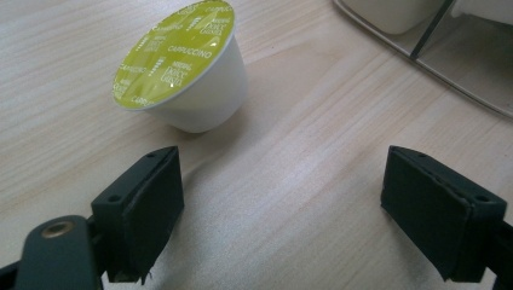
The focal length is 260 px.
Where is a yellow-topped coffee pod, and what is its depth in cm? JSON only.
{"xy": [180, 81], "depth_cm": 8.5}
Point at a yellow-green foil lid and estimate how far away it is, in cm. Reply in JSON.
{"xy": [176, 52], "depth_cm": 9.3}
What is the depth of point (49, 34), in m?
0.154
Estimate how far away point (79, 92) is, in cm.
13.3
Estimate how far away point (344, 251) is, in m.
0.097
